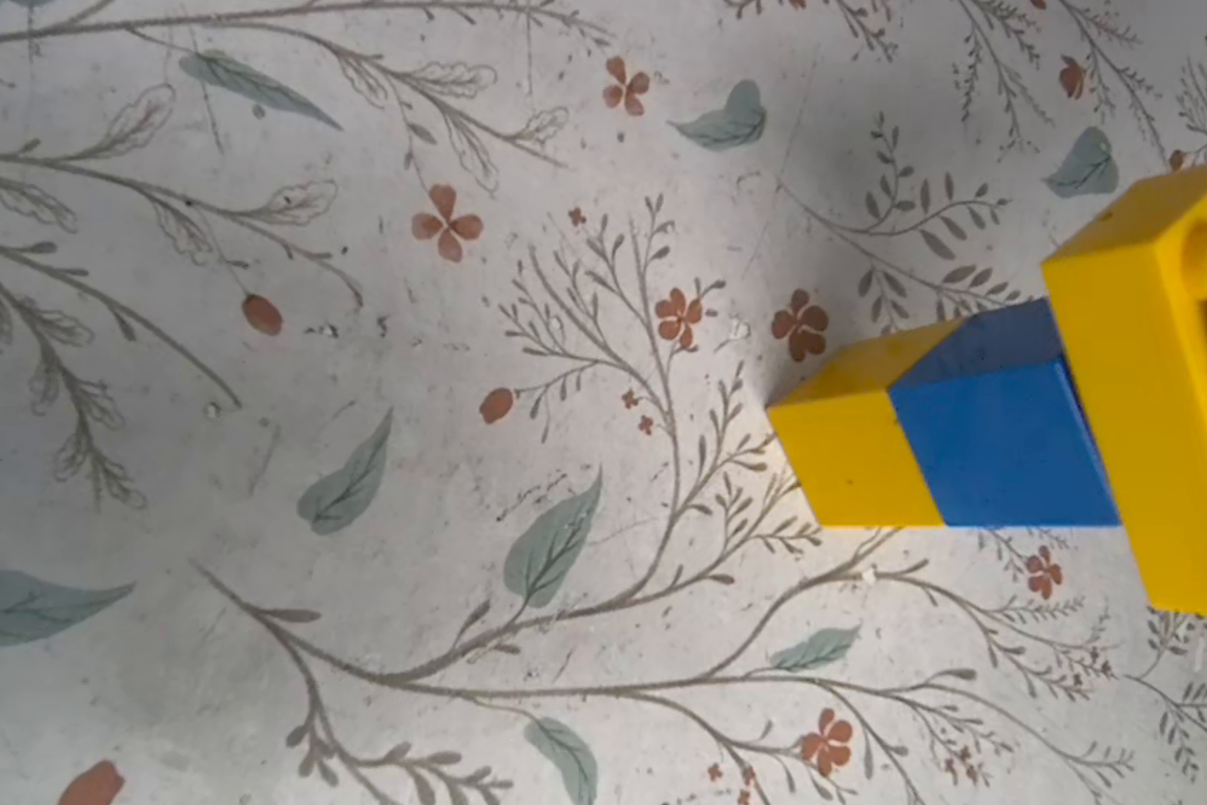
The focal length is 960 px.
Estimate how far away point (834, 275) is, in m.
0.242
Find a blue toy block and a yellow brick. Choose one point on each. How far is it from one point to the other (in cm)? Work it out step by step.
Blue toy block: at (986, 396), depth: about 17.4 cm
Yellow brick: at (1166, 260), depth: about 12.9 cm
Gap across the image: about 1.4 cm
Depth gap = 17.4 - 12.9 = 4.5 cm
Total distance = sqrt(gap across the image^2 + depth gap^2) = sqrt(1.4^2 + 4.5^2) = 4.7 cm
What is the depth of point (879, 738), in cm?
24.3
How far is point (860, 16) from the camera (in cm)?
24.8
